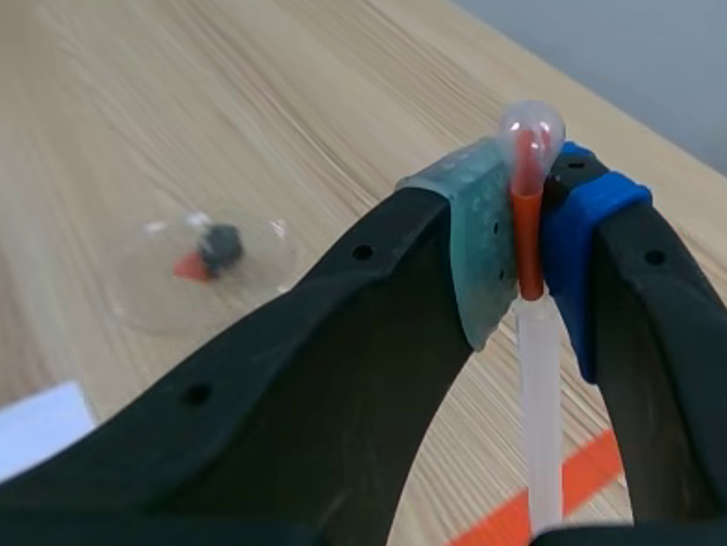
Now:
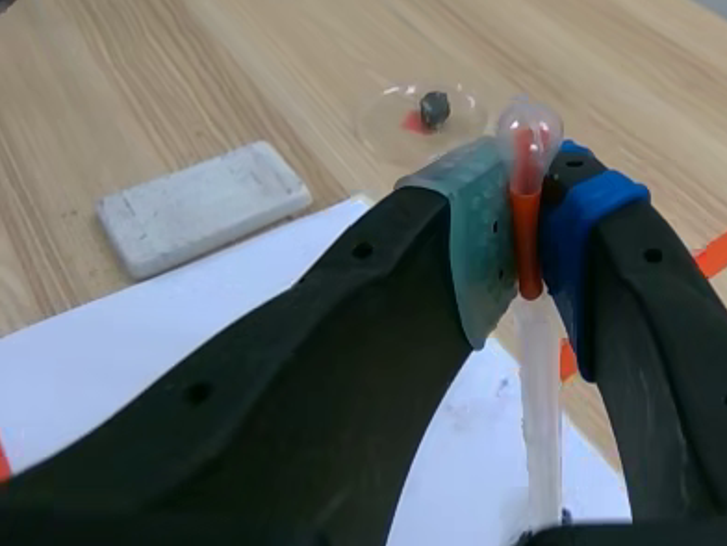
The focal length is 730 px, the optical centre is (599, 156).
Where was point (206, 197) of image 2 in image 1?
out of view
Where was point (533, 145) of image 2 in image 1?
moved
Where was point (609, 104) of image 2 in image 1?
hidden
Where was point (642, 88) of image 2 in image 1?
hidden
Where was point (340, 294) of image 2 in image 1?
on the gripper
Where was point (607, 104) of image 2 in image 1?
hidden
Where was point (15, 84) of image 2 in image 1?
out of view
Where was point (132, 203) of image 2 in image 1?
out of view
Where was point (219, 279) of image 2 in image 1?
out of view
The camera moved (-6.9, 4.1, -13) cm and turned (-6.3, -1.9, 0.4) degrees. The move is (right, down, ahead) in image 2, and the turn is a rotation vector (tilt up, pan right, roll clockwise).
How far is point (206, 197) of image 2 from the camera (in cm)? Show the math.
In image 1: out of view, so can't triangulate
Estimated depth ~ 42.0 cm
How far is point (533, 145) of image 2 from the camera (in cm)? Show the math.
In image 1: it moved, so can't triangulate
Estimated depth ~ 11.4 cm
